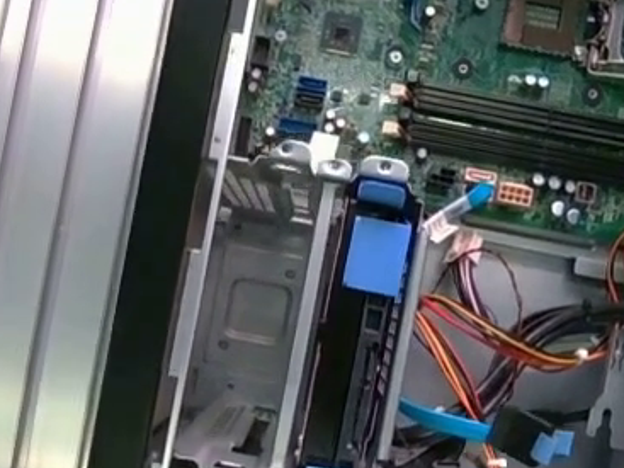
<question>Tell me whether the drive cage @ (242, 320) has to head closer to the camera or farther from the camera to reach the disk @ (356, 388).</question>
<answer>closer</answer>
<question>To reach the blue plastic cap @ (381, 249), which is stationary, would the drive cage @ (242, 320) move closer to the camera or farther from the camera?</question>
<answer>closer</answer>
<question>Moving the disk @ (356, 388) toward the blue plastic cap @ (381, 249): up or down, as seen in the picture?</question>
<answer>up</answer>
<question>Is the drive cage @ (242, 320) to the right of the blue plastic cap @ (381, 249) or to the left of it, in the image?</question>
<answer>left</answer>
